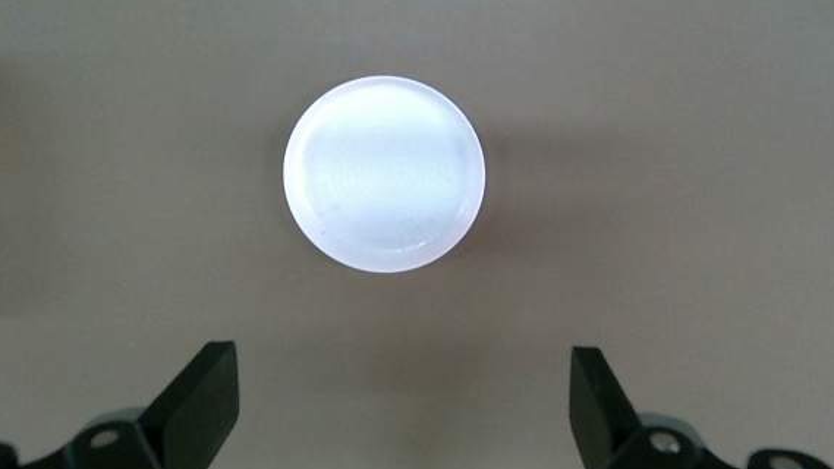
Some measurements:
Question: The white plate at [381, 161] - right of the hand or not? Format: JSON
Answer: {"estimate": false}

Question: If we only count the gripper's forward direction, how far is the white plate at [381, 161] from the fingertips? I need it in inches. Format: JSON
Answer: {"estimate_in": 14.9}

